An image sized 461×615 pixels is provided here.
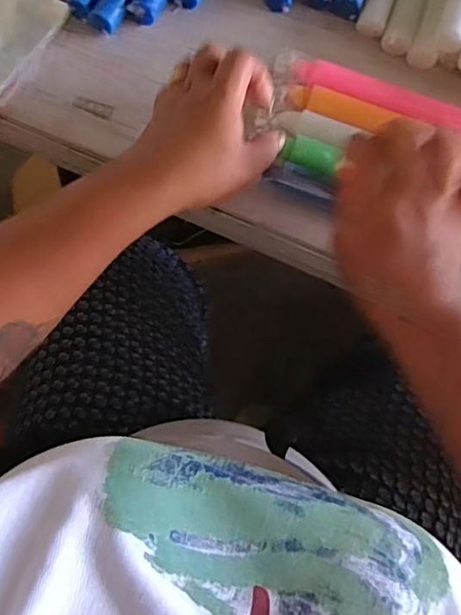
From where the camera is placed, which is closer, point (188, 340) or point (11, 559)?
point (11, 559)

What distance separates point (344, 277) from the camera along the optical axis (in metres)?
0.363

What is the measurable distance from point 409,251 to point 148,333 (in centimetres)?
29.1

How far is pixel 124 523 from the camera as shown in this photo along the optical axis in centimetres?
24.3

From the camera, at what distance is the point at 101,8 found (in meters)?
0.405

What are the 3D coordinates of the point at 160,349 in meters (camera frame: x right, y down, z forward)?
(-0.072, 0.037, 0.549)

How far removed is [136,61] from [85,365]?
271 mm

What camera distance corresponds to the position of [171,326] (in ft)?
1.873

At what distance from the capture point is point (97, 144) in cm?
40.8

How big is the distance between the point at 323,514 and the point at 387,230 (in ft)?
0.533

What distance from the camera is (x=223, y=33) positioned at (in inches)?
17.15

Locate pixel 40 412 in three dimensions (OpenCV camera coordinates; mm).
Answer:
(-171, 91, 493)

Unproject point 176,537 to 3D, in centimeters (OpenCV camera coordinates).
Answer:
(-2.5, 9.8, 25.1)

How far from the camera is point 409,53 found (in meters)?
0.440

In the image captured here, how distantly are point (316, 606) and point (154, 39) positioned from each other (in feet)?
1.289

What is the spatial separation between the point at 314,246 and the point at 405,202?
88mm

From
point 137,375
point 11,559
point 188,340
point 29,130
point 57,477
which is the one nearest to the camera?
point 11,559

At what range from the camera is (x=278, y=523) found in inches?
10.59

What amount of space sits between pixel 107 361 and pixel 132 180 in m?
0.240

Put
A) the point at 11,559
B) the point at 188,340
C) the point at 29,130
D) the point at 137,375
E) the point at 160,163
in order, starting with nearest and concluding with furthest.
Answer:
the point at 11,559
the point at 160,163
the point at 29,130
the point at 137,375
the point at 188,340

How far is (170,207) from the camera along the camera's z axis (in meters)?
0.330
